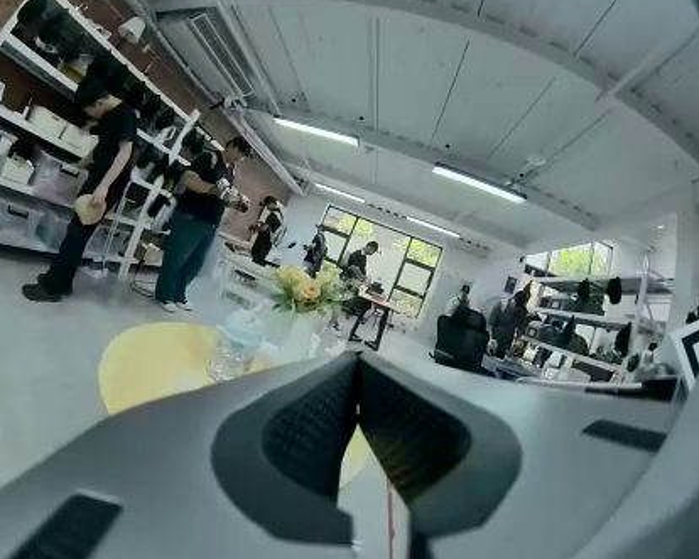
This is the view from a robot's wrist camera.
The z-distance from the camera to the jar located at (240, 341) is 20 in.
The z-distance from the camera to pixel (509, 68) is 52 in.
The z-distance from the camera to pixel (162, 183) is 91 in.
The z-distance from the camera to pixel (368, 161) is 156 in.
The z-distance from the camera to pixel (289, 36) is 69 in.
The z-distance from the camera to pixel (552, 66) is 40 in.
